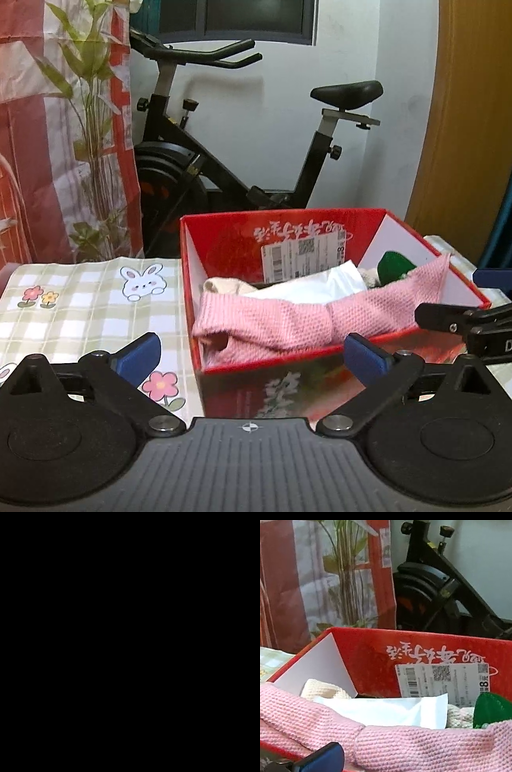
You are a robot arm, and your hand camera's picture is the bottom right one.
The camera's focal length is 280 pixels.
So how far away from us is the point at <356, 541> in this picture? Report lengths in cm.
88.2 centimetres.
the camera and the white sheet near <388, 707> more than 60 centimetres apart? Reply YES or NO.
NO.
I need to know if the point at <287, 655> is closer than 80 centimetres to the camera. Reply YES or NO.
YES.
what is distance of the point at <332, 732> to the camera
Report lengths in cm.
25.0 centimetres.
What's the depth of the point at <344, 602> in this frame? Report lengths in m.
0.914 metres.
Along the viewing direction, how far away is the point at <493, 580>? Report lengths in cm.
117.3 centimetres.
